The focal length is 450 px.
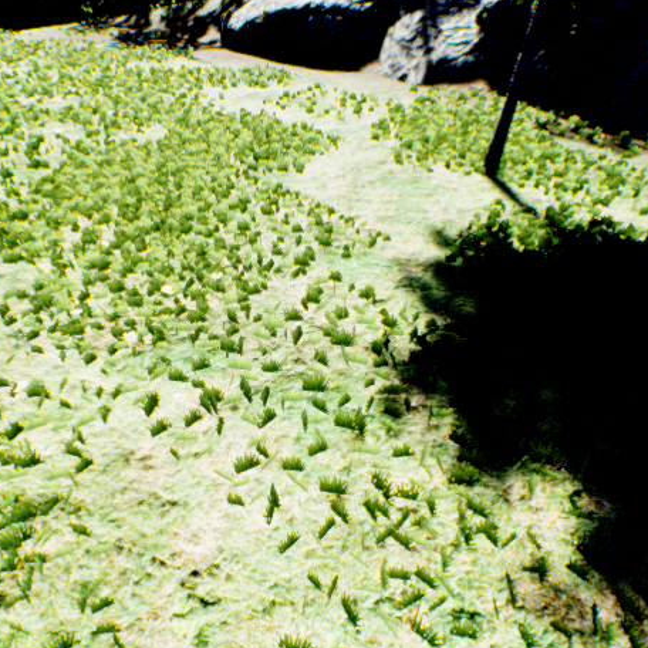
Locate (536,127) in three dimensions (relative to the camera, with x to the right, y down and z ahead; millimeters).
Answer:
(2521, -2352, 6041)

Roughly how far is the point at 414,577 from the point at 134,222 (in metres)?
3.07

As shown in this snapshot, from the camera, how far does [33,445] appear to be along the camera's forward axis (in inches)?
72.2

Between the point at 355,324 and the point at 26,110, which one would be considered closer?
the point at 355,324

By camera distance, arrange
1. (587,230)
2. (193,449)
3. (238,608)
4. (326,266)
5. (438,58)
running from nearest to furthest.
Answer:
1. (238,608)
2. (193,449)
3. (326,266)
4. (587,230)
5. (438,58)

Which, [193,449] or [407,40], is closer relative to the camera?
[193,449]

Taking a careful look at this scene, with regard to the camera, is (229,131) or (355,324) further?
(229,131)

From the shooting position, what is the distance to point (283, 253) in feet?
10.8

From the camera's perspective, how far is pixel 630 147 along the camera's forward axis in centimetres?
545

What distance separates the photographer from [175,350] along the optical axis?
2424 millimetres

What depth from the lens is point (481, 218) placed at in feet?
13.1

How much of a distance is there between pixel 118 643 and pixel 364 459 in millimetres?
1129

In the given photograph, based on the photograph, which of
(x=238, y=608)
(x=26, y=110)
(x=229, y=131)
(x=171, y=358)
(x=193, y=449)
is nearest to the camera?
(x=238, y=608)

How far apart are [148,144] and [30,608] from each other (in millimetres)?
4683

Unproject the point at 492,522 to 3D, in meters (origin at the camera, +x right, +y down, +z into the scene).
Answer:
(0.62, 0.75, 1.74)

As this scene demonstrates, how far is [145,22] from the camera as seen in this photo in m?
12.3

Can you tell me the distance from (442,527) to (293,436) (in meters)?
0.71

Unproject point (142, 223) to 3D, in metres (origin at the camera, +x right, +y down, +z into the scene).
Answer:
(-1.40, -0.76, 3.42)

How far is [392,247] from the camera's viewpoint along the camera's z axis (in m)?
3.49

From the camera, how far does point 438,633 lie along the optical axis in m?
1.45

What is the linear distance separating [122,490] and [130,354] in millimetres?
863

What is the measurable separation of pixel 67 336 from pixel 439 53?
7627 mm

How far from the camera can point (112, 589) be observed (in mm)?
1412
